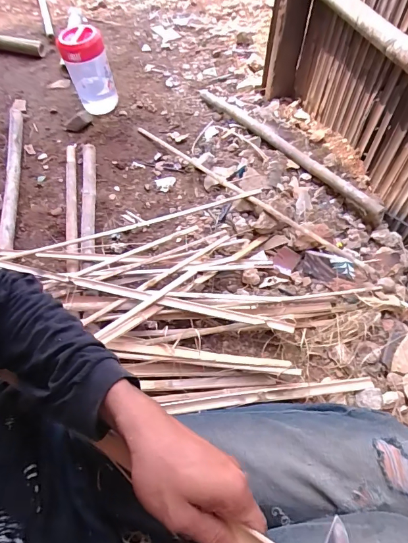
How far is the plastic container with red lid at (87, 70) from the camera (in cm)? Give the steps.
Endpoints: (75, 26), (100, 115)
Actual size: about 36.8 cm
Size in pixels = sqrt((100 - 75)^2 + (115 - 26)^2) = 92 px
Focal length: about 380 px
Depth = focal length * actual size / size in pixels = 380 * 36.8 / 92 = 152.0 cm
